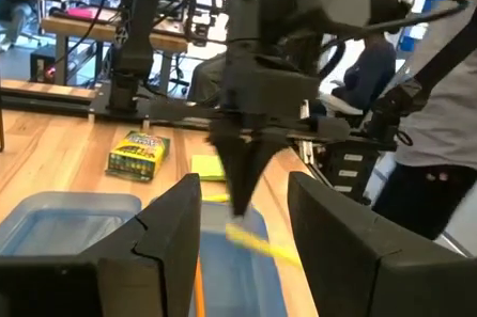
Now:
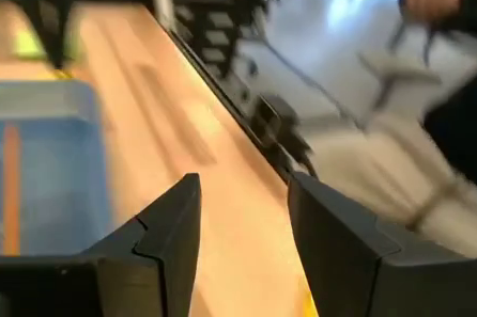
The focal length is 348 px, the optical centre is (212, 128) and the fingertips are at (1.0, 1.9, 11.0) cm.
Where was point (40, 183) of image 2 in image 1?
[217, 292]
